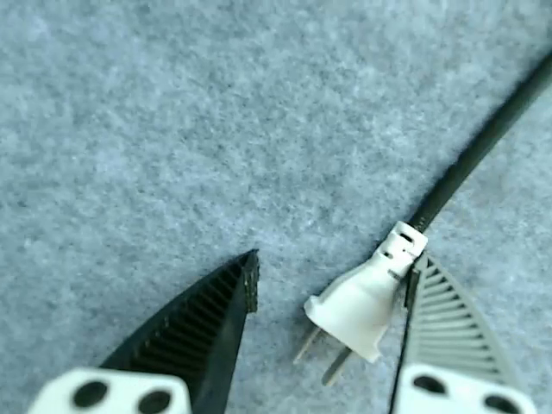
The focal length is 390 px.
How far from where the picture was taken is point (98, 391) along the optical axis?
0.072 meters

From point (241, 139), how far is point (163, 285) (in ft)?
0.161

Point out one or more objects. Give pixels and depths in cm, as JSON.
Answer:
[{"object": "counter", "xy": [173, 129], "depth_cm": 10.4}, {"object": "plug", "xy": [355, 304], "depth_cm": 11.2}]

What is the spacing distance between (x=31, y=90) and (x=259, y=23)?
0.061 m

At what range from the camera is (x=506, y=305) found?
118 mm

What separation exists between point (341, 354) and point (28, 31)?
0.408 ft

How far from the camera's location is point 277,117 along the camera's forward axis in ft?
0.338

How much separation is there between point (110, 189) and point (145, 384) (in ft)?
0.184

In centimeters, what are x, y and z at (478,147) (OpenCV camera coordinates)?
(5.4, -1.6, 10.4)

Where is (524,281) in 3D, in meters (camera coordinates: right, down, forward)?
(0.073, 0.022, 0.115)

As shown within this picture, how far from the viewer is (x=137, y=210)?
0.110 meters

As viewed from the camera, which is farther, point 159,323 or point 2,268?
point 2,268

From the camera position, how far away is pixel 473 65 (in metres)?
0.099

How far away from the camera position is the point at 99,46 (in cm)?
9.8

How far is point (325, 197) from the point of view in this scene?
109mm

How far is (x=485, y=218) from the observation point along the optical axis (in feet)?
0.361
